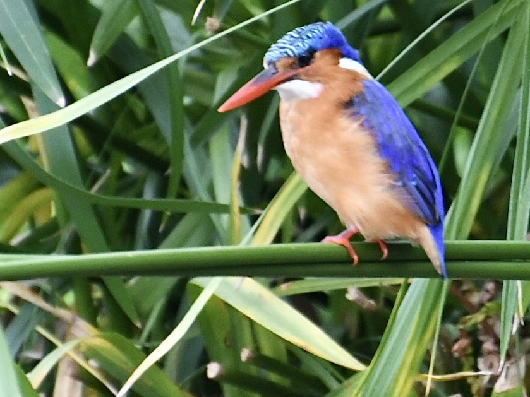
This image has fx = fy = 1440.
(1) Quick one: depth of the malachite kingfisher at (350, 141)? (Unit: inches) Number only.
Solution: 19.3
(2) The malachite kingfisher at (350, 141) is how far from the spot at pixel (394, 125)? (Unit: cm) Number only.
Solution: 1.8
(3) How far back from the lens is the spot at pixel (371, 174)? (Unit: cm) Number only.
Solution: 49.0
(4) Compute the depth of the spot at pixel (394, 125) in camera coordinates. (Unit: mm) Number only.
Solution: 498
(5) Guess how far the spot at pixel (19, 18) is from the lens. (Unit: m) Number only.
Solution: 0.495
